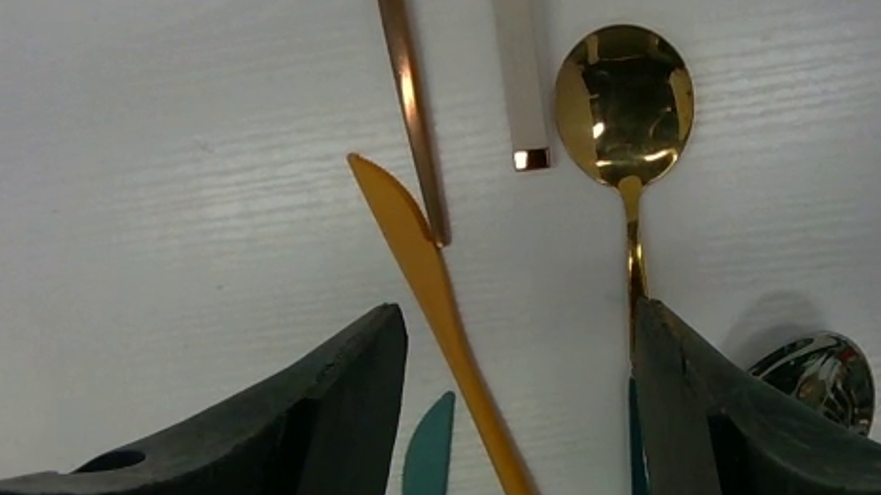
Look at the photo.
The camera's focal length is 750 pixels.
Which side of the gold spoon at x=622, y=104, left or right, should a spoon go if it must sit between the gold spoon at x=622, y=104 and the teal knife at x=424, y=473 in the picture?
left

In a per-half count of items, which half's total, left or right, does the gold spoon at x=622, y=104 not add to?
left

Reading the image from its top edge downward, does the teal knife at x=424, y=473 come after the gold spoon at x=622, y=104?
yes

